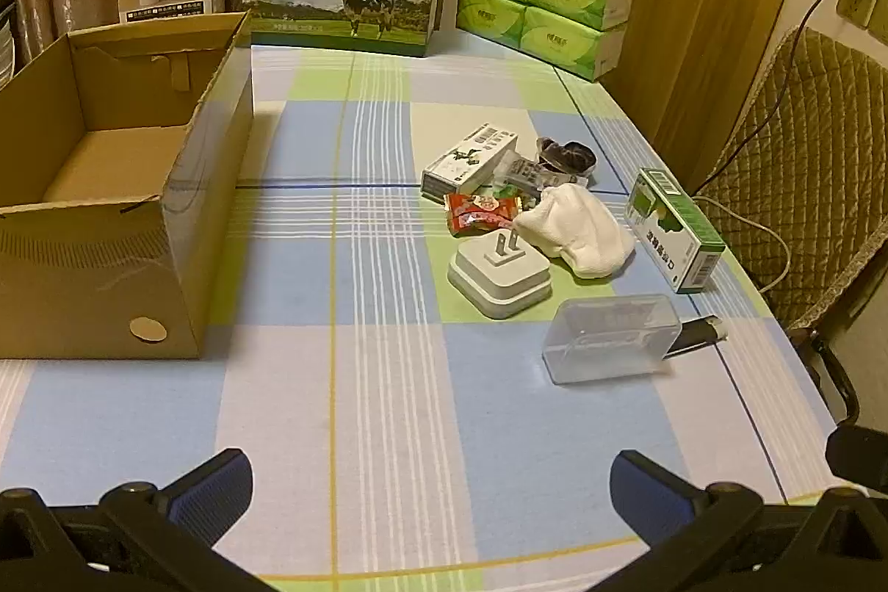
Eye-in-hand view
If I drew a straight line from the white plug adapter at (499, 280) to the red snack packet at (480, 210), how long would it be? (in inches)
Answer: It's about 3.8 inches.
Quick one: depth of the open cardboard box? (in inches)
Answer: 9.4 inches from the camera.
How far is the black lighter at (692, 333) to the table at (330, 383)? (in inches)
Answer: Roughly 11.0 inches.
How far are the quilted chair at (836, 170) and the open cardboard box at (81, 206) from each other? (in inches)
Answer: About 39.2 inches apart.
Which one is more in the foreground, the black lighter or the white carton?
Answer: I'd say the black lighter.
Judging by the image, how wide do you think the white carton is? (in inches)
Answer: About 1.9 inches.
